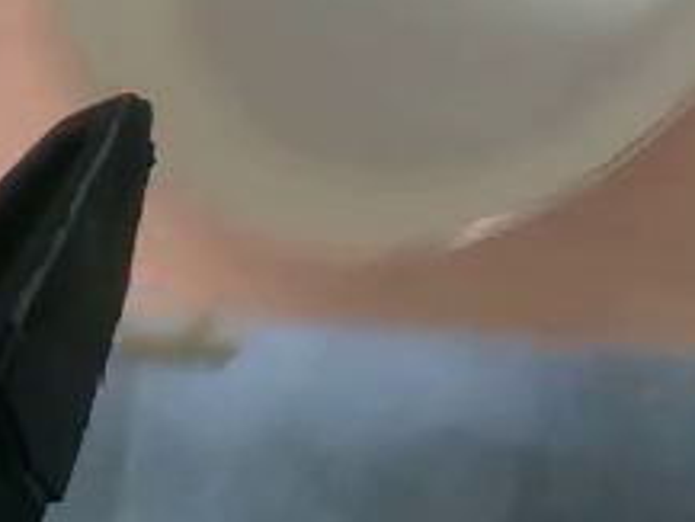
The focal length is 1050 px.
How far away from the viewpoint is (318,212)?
216mm

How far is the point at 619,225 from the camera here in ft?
0.64

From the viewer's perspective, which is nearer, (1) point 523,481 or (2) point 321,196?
(2) point 321,196

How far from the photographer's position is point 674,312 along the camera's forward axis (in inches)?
7.40

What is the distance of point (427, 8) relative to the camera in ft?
0.71

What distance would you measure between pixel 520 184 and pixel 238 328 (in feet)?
0.21

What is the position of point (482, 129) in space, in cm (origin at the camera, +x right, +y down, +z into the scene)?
(2.7, -2.6, 20.6)

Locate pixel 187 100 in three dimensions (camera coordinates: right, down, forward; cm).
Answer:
(-3.4, -3.5, 23.1)

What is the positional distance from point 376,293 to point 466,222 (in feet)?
0.07

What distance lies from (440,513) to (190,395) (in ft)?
0.94

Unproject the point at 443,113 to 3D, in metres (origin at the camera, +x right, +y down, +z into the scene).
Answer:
(0.020, -0.030, 0.210)

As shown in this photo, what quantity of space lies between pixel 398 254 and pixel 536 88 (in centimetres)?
4.3

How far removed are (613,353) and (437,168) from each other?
5.0cm

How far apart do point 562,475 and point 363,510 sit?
199 millimetres

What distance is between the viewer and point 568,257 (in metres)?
0.20

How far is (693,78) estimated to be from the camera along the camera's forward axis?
19.1cm

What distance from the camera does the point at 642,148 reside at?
0.19 meters

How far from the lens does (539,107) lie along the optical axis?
0.20 m

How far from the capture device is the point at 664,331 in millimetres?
188
